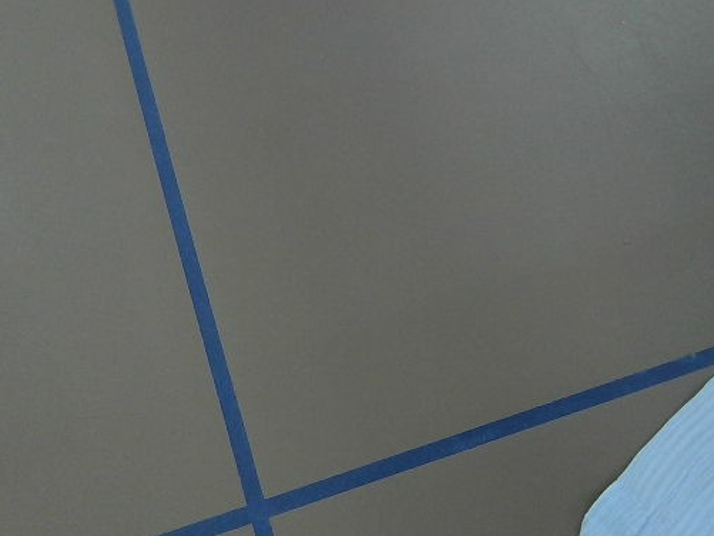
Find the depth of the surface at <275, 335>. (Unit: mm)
approx. 395 millimeters
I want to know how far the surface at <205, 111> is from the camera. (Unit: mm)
approx. 430 millimeters
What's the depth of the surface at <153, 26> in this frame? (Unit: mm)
approx. 446 millimeters
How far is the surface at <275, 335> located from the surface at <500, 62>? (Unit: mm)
approx. 229 millimeters
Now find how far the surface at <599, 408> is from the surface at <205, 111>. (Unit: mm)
approx. 303 millimeters
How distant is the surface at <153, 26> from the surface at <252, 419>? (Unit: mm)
approx. 267 millimeters
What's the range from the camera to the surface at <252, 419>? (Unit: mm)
approx. 383 millimeters
